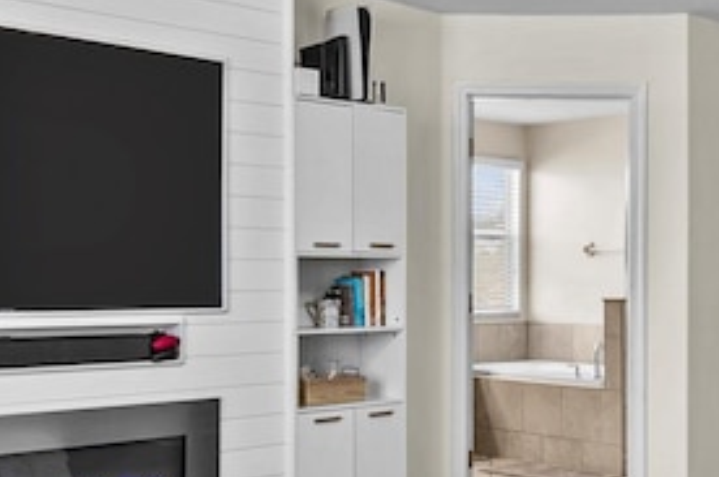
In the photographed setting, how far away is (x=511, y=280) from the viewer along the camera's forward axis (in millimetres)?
9206

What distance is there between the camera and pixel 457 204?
5.73m

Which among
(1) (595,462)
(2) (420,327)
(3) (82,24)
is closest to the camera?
(3) (82,24)

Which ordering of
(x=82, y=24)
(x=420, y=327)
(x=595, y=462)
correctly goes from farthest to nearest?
(x=595, y=462) → (x=420, y=327) → (x=82, y=24)

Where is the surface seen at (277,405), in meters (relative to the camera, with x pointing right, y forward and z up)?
(-0.32, 4.74, -0.66)

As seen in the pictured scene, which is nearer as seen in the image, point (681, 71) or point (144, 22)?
point (144, 22)

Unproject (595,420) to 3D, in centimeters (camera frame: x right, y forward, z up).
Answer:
(153, 750, -119)

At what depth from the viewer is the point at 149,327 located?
14.5 ft

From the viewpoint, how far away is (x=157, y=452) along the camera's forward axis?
444 cm

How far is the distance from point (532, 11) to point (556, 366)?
371 centimetres

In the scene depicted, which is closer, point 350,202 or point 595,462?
point 350,202

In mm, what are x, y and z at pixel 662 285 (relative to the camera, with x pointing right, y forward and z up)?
(1501, 5702, -230)

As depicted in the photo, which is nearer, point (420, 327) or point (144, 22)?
point (144, 22)

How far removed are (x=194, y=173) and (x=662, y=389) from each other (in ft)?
8.46

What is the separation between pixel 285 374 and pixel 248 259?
48 centimetres

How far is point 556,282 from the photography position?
9.04 m

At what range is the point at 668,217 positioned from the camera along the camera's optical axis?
5.70 metres

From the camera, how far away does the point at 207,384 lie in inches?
179

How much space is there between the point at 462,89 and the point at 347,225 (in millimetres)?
1195

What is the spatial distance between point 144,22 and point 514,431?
181 inches

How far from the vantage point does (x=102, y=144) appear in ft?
14.3

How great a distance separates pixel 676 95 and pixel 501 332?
3.74 metres

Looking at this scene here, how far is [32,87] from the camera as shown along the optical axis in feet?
13.7
